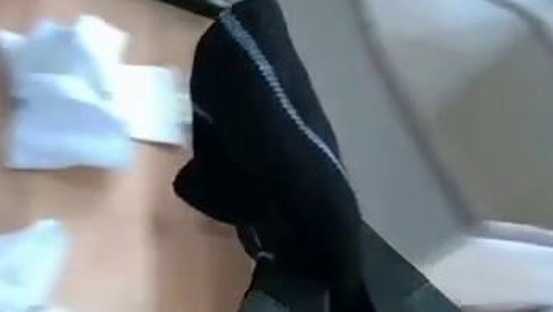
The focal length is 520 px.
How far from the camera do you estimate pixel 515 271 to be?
0.30 meters

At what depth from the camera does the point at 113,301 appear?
0.34 meters

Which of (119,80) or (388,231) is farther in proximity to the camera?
(119,80)

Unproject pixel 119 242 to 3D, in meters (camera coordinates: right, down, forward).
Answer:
(-0.113, 0.062, 0.366)

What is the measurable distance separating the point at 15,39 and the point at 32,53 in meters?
0.04

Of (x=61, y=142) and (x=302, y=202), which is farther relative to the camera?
(x=61, y=142)

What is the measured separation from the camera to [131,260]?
0.36 meters

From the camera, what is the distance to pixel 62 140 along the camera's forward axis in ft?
1.21

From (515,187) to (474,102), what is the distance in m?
0.10

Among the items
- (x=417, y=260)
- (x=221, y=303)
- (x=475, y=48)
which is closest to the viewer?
(x=417, y=260)

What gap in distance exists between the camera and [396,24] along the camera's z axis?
1.519 ft

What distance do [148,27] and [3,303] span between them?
0.33 meters

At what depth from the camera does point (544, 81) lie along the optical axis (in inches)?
19.87

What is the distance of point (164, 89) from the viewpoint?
48.2 centimetres

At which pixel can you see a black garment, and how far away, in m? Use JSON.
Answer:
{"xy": [266, 123], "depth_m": 0.096}

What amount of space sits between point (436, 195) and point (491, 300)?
130 mm

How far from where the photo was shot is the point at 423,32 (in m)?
0.48

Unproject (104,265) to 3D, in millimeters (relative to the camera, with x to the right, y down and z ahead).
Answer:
(-119, 75, 350)
